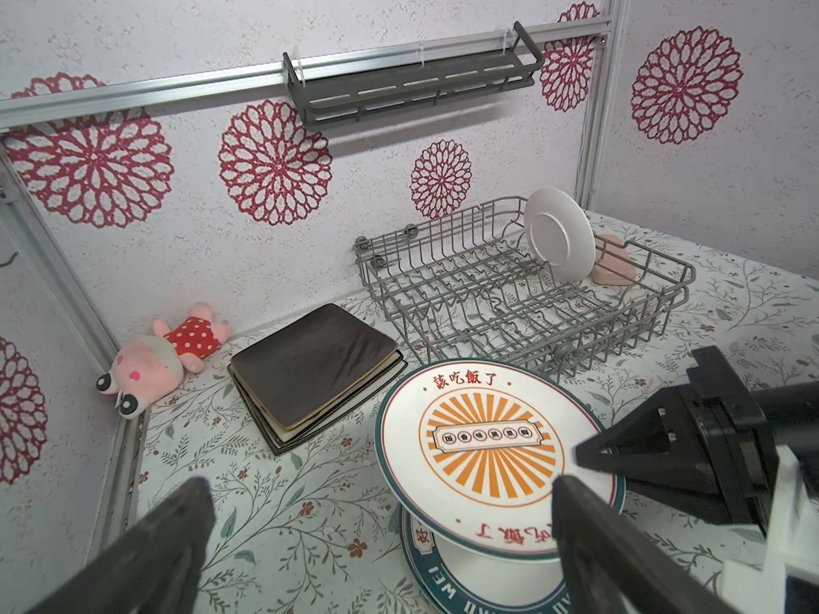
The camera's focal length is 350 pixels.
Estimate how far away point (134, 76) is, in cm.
52.9
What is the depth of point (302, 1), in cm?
58.1
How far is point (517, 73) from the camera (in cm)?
68.6
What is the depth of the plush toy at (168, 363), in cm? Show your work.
Physical size ≈ 9.0 cm
Edges: (147, 335), (181, 380)
Size in pixels = sqrt((181 - 147)^2 + (380 - 335)^2) = 56 px
Depth = focal length * physical size / size in pixels = 350 * 9.0 / 56 = 56.2 cm
